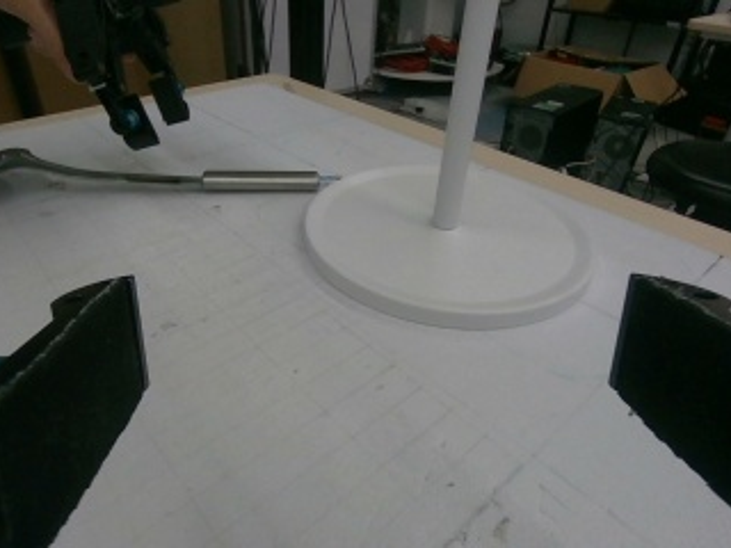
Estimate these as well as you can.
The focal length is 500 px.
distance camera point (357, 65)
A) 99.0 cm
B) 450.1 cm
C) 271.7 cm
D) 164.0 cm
C

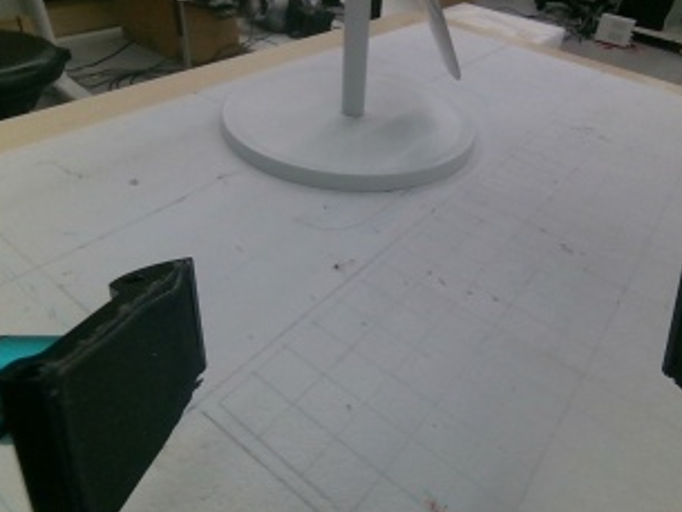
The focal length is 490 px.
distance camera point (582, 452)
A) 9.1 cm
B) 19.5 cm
B

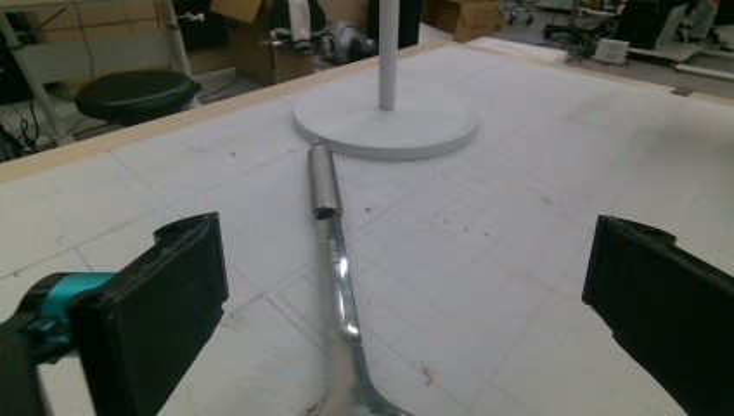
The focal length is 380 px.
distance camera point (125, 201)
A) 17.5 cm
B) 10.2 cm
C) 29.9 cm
C

